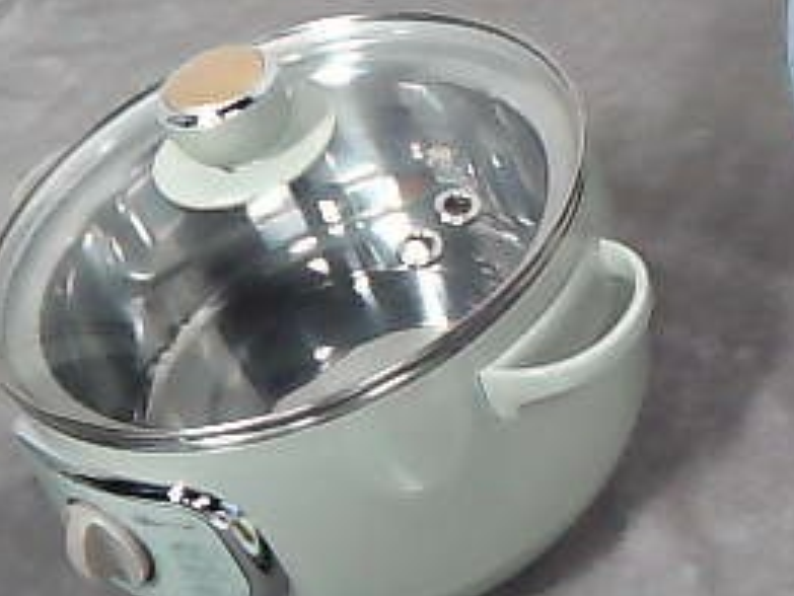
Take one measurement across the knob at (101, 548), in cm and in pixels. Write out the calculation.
Physical size ≈ 3.4 cm
Endpoints: (66, 527), (149, 577)
Size in pixels = √((149 − 66)² + (577 − 527)²) = 97 px
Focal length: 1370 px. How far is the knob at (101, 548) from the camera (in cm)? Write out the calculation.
Depth = focal length × physical size / size in pixels = 1370 × 3.4 / 97 = 48.0 cm
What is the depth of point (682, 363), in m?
0.60
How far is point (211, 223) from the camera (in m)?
0.59
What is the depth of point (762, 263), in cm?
63.1
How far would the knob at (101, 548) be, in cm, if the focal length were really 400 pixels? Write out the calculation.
Depth = focal length × physical size / size in pixels = 400 × 3.4 / 97 = 14.0 cm
